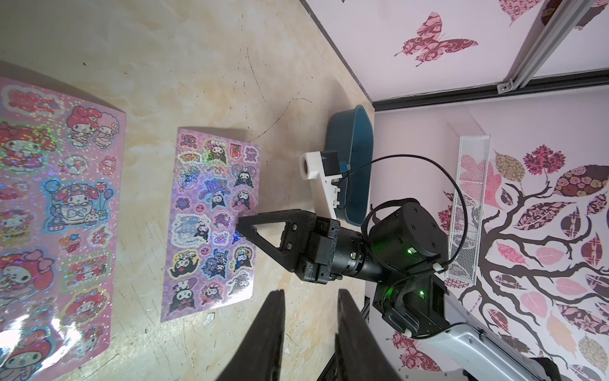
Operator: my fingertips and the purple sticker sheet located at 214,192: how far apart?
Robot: about 175 millimetres
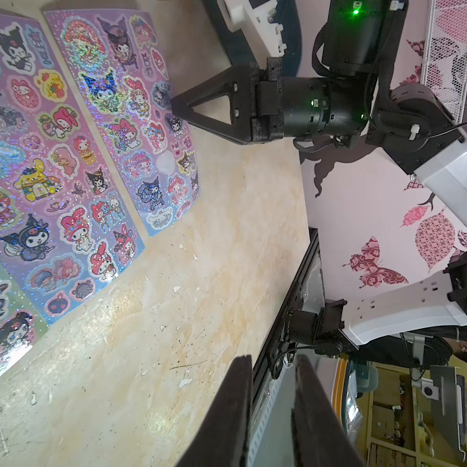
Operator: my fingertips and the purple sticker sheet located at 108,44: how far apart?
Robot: about 250 millimetres
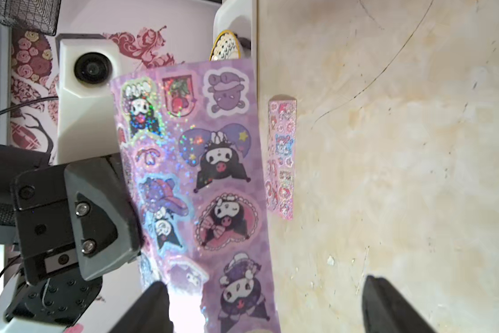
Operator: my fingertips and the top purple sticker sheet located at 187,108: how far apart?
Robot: about 70 millimetres
